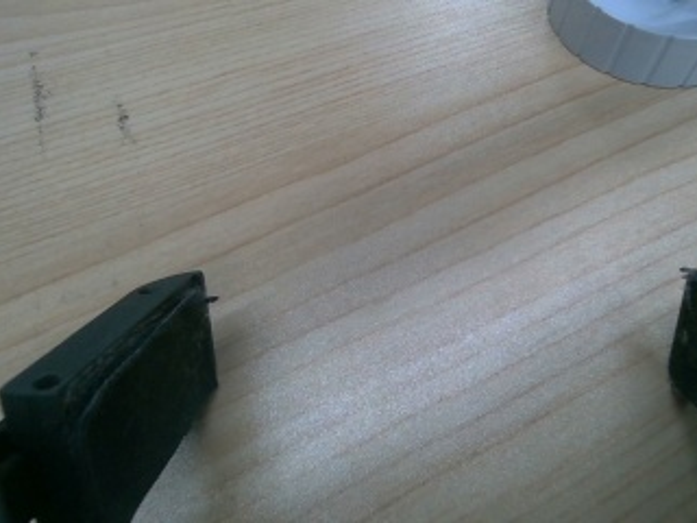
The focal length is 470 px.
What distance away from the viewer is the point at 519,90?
125 millimetres

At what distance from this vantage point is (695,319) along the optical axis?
0.074 metres

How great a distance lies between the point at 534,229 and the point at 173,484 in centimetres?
9.1

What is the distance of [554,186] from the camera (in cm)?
11.0

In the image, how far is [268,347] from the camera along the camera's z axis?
0.099 m

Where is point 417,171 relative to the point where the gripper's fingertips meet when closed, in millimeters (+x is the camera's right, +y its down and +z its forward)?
(-3, -29, 5)

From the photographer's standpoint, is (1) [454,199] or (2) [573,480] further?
(1) [454,199]

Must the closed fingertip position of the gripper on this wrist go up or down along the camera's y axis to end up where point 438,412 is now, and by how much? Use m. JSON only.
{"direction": "down", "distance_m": 0.023}

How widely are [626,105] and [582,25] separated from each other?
0.083ft

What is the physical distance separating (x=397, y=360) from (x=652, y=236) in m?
0.065

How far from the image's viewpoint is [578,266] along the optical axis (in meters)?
0.101

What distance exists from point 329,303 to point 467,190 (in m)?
0.043

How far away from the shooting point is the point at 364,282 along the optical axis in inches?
4.08

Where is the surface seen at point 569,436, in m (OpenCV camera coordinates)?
(0.042, 0.033, 0.085)

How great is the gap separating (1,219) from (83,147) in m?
0.026

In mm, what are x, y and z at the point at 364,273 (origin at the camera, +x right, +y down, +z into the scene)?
(4, 3, 104)

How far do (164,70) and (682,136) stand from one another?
14.2 cm

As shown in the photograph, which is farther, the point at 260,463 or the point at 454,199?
the point at 454,199

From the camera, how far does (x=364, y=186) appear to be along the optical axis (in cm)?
11.5

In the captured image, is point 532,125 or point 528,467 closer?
point 528,467

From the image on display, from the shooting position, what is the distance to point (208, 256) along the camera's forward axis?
0.359 ft

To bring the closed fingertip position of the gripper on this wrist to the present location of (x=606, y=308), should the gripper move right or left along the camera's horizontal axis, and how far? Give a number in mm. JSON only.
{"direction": "right", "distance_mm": 35}

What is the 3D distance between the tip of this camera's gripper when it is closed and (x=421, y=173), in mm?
29

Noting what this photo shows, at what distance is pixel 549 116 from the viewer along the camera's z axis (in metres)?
0.120

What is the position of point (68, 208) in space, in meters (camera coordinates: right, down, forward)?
(-0.067, -0.013, 0.118)
